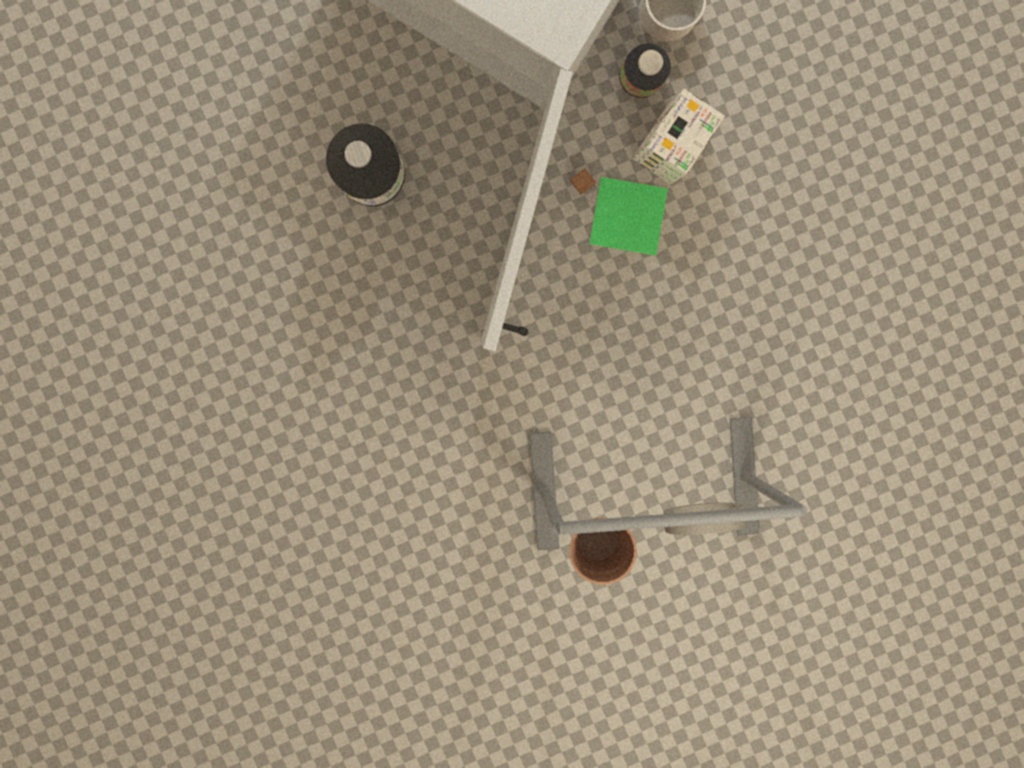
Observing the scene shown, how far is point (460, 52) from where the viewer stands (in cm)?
235.0

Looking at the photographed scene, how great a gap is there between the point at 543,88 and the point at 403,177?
0.224 metres

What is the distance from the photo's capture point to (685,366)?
2.393 metres

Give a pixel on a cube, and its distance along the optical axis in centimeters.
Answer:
(583,181), 235.4 centimeters

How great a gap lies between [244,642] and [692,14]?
1047mm

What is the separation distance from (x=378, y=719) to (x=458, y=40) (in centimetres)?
92.8

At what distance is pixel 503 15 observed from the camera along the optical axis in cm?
193.8

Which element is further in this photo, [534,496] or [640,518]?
[534,496]

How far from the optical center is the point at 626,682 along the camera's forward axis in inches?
94.88

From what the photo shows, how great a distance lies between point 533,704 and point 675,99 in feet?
2.755

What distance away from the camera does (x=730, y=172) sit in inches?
93.81

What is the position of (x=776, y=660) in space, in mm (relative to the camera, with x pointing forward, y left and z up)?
(2413, -364, -380)

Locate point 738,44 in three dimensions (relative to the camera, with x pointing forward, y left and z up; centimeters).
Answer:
(237.6, -30.7, 45.9)

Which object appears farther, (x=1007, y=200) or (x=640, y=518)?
(x=1007, y=200)

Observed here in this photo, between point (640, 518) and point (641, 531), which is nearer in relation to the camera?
point (640, 518)

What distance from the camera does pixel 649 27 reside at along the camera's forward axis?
91.85 inches

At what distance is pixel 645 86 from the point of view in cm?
227.7

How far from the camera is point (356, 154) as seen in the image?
2061mm

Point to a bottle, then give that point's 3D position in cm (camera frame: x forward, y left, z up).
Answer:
(365, 164), at (206.6, 17.2, 25.8)
